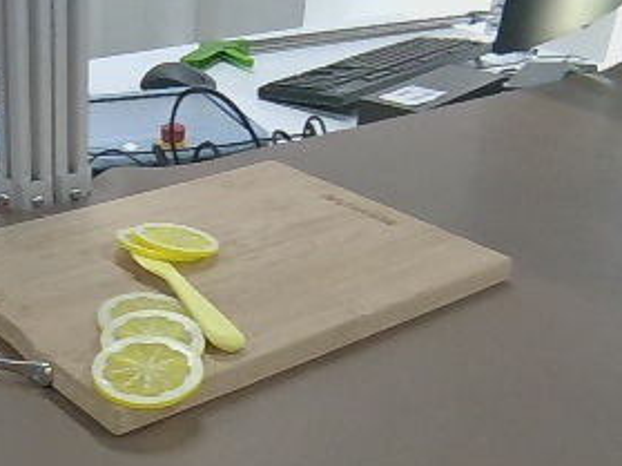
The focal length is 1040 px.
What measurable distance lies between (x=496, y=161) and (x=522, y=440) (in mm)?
460

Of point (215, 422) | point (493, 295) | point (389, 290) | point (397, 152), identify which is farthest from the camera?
point (397, 152)

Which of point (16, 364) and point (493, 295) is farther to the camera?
point (493, 295)

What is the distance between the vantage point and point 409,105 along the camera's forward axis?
1.25 meters

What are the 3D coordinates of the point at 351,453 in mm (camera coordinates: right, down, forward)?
(21, 111, 523)

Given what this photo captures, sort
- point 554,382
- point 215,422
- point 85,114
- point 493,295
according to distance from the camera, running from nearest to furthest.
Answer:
point 215,422, point 554,382, point 493,295, point 85,114

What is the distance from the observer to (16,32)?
719 millimetres

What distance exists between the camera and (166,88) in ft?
4.76

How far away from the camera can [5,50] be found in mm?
725

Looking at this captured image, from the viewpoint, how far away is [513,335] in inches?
26.11

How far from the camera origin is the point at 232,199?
0.79 meters

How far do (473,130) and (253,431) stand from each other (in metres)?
0.59

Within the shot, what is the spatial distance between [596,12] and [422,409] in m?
0.98

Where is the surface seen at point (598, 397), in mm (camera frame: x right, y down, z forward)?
(160, 93, 600)

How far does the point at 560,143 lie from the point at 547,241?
0.26m

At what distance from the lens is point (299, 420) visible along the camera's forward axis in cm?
54.6

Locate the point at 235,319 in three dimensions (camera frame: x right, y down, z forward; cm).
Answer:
(-4.4, 5.1, 60.9)

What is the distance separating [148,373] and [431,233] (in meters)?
0.29

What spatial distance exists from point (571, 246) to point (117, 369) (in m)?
0.41

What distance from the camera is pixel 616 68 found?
1333mm

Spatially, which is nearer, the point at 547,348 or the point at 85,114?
the point at 547,348

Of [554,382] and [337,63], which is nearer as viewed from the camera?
[554,382]

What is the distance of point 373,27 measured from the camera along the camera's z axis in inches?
74.62
